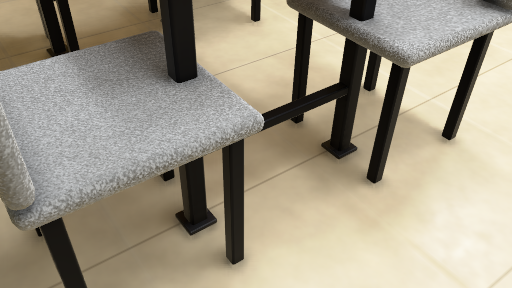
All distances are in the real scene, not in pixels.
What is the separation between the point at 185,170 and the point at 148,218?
0.241 m

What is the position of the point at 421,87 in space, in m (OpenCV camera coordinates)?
(0.639, -0.218, 1.805)

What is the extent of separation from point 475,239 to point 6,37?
2.013 meters

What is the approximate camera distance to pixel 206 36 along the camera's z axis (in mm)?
2109

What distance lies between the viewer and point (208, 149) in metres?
0.826

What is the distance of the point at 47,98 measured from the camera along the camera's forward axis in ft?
2.963

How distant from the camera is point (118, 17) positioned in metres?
2.249

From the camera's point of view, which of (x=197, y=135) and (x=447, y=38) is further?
(x=447, y=38)

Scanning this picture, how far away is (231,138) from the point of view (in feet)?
2.783

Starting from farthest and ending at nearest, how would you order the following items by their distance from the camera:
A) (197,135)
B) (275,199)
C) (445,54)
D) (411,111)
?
(445,54) → (411,111) → (275,199) → (197,135)

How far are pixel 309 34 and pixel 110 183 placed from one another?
2.841ft

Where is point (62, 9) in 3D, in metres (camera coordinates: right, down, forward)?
(-0.690, -0.480, 1.667)

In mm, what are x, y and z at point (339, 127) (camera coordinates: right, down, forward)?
(255, -50, 1427)

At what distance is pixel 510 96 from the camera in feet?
5.796

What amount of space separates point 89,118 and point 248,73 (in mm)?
1071

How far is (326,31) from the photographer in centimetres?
217.0

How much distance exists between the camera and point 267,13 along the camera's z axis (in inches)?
91.15

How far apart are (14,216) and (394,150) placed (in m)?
1.151

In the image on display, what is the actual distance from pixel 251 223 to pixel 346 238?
0.831 ft

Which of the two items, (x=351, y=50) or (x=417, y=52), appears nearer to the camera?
(x=417, y=52)

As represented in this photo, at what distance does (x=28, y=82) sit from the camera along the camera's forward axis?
947 millimetres

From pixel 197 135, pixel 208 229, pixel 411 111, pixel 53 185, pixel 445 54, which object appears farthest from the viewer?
pixel 445 54

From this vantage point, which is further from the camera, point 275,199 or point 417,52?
point 275,199
